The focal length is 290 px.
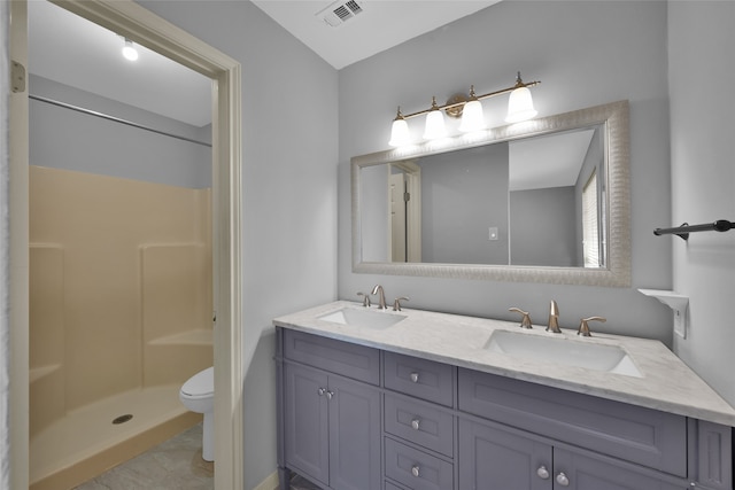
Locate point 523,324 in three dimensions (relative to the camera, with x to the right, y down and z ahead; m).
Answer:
(0.70, 0.36, 1.33)

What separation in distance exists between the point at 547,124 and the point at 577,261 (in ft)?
2.09

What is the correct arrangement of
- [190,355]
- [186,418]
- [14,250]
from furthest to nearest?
1. [190,355]
2. [186,418]
3. [14,250]

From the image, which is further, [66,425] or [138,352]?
[138,352]

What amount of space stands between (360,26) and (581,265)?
167 centimetres

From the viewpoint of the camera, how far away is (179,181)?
2781 millimetres

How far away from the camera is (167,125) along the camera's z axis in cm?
273

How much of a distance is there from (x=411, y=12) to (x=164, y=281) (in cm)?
272

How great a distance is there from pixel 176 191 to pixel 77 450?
1943mm

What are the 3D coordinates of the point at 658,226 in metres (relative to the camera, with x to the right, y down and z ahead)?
(1.15, -0.07, 1.16)

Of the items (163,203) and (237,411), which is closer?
(237,411)

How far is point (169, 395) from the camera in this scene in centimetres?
227

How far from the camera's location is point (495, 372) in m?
0.93

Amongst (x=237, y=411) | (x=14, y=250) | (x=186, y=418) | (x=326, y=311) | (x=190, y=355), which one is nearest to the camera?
(x=14, y=250)

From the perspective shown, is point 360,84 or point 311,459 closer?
point 311,459

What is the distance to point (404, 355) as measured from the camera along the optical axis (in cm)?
114

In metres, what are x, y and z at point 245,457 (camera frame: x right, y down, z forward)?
(-0.58, 1.01, 1.39)

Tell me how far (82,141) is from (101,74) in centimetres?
52

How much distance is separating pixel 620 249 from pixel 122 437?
2.76 meters

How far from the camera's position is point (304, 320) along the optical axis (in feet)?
4.80

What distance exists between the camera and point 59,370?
6.29 feet

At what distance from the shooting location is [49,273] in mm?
1930

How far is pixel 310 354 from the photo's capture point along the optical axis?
1395mm
